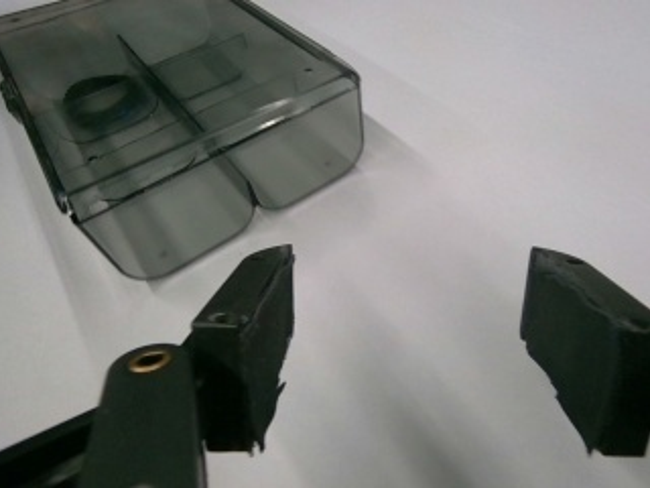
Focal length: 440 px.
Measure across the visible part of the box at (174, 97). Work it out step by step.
True span ≈ 12.6 cm
Opposite edges: (41, 166), (302, 32)
Span in pixels = √((302 − 41)² + (166 − 32)²) = 293 px
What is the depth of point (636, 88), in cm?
25.0
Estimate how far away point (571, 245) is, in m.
0.184
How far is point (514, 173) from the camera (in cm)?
21.2
